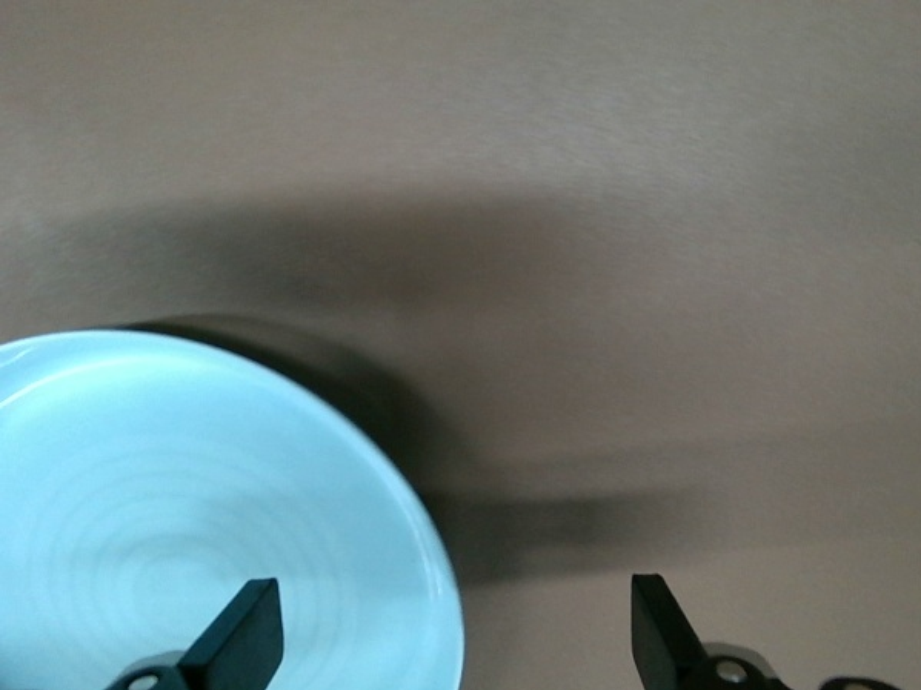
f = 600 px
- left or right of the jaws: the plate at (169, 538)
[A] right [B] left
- [B]
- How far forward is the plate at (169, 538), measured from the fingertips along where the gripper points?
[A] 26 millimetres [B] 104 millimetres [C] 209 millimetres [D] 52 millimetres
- [A]
